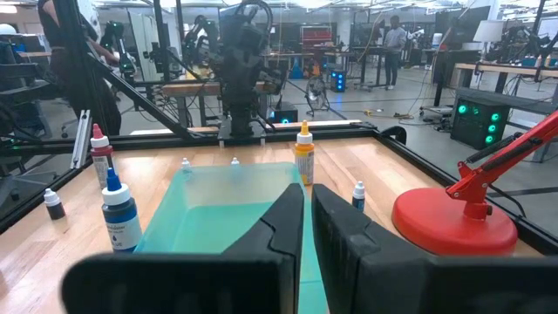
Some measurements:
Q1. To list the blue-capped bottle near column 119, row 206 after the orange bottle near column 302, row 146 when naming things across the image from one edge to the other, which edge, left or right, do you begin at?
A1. right

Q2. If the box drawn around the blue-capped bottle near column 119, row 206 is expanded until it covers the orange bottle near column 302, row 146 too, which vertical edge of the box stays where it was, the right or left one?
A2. left

